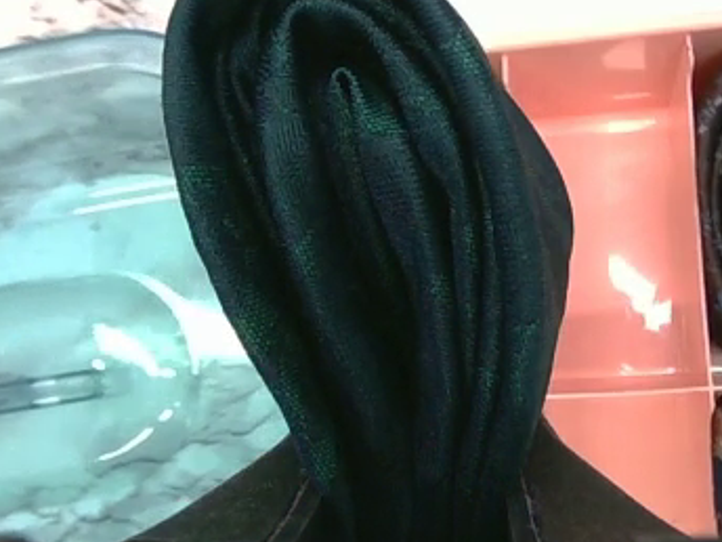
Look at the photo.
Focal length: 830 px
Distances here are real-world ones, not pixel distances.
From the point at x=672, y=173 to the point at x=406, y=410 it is 10.0 inches.
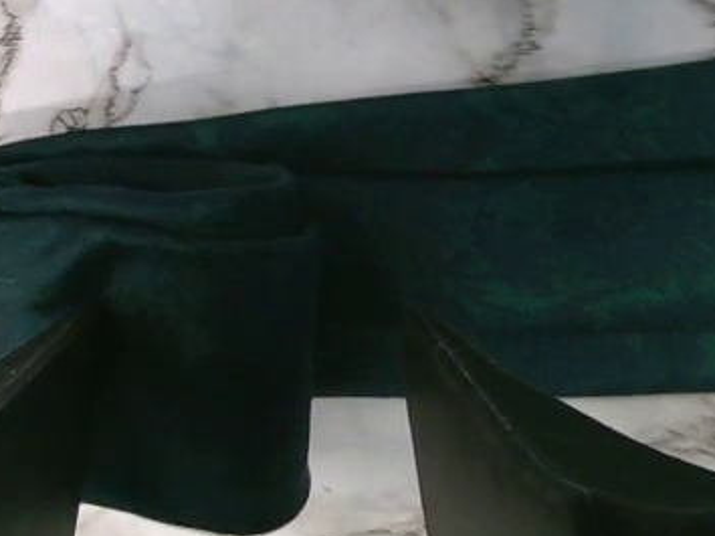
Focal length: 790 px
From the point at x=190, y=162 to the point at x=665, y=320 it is 4.1 inches.
